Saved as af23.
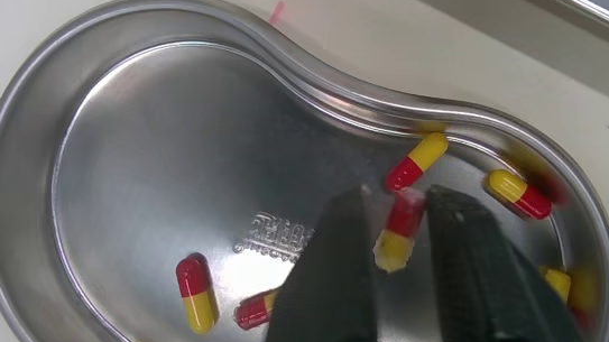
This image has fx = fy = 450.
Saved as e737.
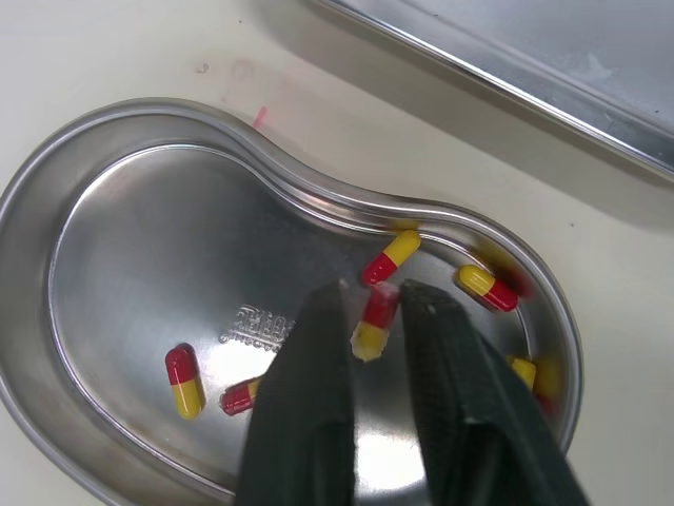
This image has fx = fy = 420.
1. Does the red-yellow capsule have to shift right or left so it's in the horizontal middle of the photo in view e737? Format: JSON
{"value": "right"}
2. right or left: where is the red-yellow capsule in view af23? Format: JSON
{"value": "left"}
